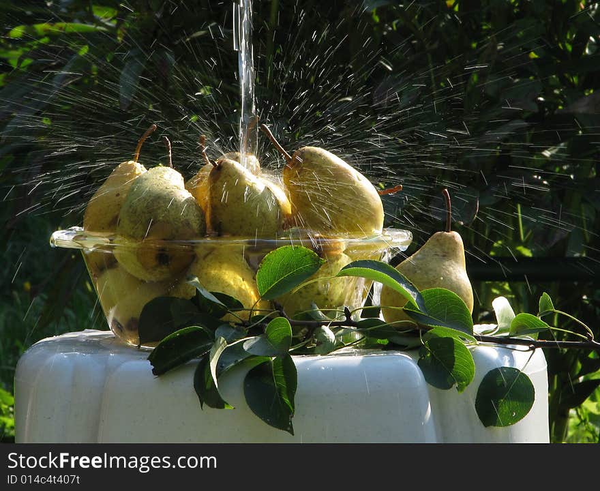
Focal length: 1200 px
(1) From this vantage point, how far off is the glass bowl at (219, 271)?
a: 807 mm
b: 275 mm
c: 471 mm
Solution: a
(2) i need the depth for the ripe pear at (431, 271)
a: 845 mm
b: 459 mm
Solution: a
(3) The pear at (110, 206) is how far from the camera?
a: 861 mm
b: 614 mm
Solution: a
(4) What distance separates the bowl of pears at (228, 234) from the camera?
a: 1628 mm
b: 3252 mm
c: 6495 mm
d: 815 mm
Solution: d
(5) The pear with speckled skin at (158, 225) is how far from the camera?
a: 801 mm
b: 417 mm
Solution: a
